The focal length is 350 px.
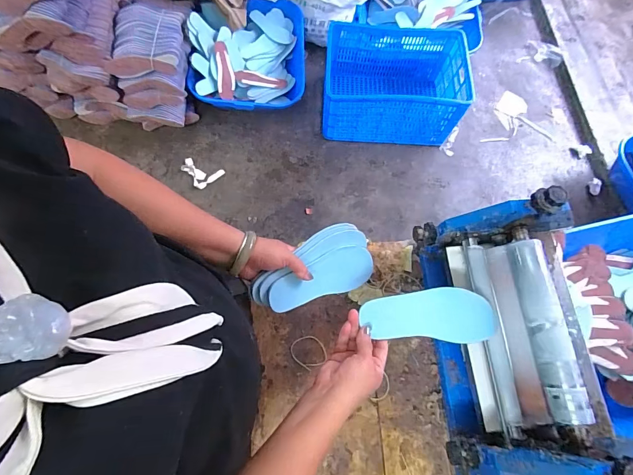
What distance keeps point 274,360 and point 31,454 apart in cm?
54.2

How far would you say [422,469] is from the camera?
64.2 centimetres

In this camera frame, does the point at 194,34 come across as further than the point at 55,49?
Yes

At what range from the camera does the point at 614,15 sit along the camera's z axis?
1.987 m

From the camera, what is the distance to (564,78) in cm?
178.3

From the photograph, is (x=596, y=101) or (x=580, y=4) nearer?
(x=596, y=101)

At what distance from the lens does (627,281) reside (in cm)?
94.0

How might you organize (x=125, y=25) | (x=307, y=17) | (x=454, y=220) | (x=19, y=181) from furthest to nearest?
(x=307, y=17) → (x=125, y=25) → (x=454, y=220) → (x=19, y=181)

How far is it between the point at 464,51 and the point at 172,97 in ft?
4.213

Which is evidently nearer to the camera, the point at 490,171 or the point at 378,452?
the point at 378,452

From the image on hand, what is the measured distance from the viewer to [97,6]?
1.229m

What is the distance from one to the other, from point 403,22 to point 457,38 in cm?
31.3

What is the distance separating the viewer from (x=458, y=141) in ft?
5.408

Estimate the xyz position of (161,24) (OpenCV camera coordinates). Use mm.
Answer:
(-620, -853, 1327)

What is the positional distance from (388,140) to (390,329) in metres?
1.244

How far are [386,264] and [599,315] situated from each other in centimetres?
56.0

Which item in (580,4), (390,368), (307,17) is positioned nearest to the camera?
(390,368)

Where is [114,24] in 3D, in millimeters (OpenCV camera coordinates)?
(-782, -823, 1279)

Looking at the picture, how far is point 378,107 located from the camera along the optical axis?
138.7 centimetres

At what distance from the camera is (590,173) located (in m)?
1.649

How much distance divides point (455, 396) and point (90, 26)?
1.537 m

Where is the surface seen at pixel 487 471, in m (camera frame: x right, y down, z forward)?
(0.250, 0.341, 0.542)

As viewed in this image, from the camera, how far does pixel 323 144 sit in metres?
1.608
